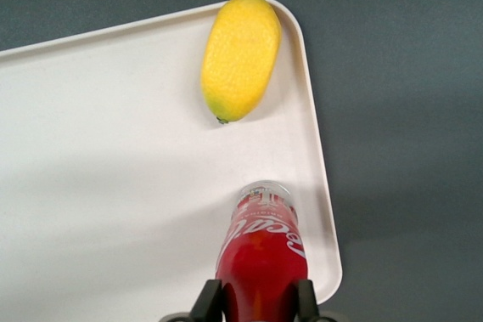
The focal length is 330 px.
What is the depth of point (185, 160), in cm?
27.5
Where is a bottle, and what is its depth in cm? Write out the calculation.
Pixel: (261, 262)
Endpoints: (222, 284), (295, 284)
Span in pixels = 295 - 222 = 73 px
Real span: about 3.3 cm
Depth = focal length * real span / span in pixels = 330 * 3.3 / 73 = 14.9 cm
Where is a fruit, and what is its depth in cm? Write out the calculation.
Pixel: (244, 40)
Endpoints: (205, 50), (272, 67)
Span in pixels = sqrt((272 - 205)^2 + (67 - 50)^2) = 69 px
Real span: about 4.5 cm
Depth = focal length * real span / span in pixels = 330 * 4.5 / 69 = 21.5 cm
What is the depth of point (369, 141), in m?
0.278
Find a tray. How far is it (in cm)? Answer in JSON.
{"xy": [123, 176], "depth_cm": 27.6}
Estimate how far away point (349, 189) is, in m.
0.289
